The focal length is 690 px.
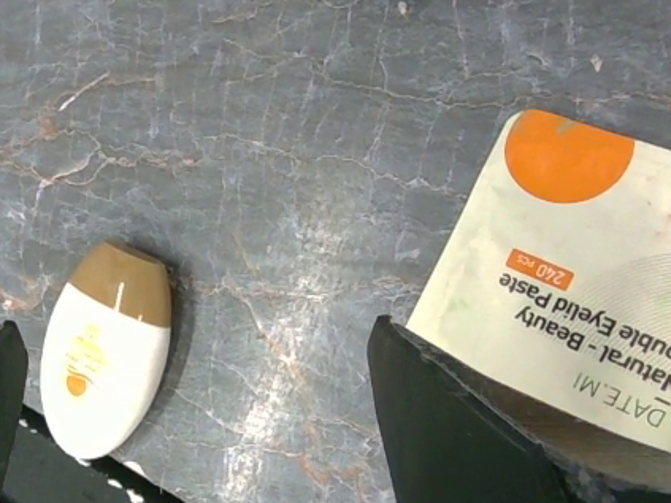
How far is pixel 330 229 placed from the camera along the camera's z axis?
0.921ft

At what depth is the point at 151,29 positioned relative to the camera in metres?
0.313

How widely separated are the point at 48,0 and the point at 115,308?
17.1 cm

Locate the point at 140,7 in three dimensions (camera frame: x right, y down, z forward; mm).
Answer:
(-92, -116, 315)

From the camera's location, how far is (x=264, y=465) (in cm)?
28.3

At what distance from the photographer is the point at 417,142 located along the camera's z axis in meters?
0.273

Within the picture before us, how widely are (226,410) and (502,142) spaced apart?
0.153 metres

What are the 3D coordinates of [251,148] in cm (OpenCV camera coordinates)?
(-3.6, -4.4, 29.3)

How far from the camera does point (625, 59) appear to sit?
0.831 ft

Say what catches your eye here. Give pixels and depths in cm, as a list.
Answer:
- sachet (628, 275): 24.6 cm

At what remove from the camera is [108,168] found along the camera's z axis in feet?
1.035

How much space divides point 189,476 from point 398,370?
194 millimetres

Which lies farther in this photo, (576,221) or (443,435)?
(576,221)

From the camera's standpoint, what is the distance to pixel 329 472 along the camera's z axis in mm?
275

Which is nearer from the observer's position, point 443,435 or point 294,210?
point 443,435

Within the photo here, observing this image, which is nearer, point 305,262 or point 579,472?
point 579,472

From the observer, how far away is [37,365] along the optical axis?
0.322 metres

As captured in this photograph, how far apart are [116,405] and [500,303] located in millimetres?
160
